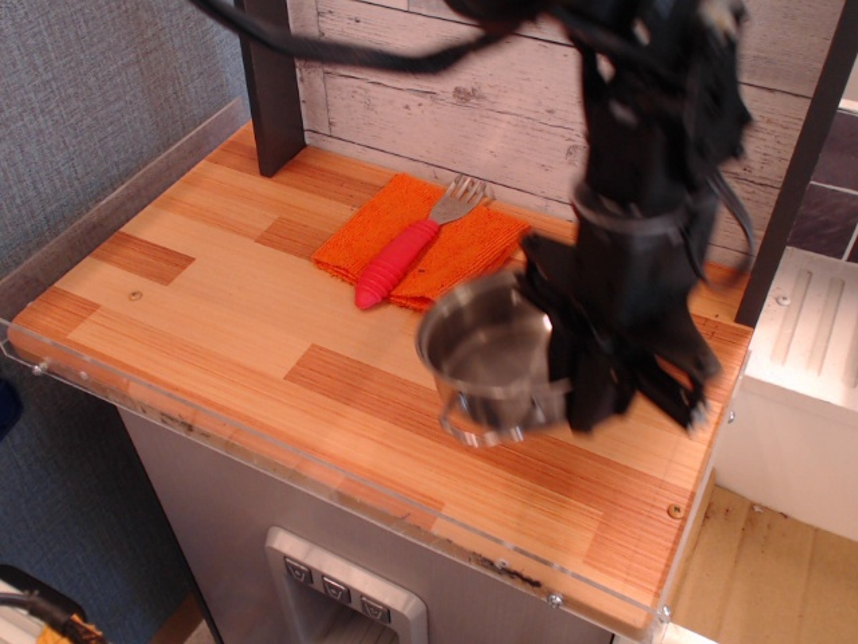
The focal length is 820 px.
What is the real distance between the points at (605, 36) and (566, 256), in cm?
13.2
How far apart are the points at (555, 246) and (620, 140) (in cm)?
7.9
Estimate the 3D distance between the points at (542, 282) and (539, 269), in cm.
1.0
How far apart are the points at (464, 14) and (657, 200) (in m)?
0.110
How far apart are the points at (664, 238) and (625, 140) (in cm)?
4.3
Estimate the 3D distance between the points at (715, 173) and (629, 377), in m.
0.084
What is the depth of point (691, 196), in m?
0.288
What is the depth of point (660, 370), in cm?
30.8
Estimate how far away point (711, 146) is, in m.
0.262
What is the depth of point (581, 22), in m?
0.205
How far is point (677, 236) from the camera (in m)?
0.293
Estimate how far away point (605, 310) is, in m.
0.302
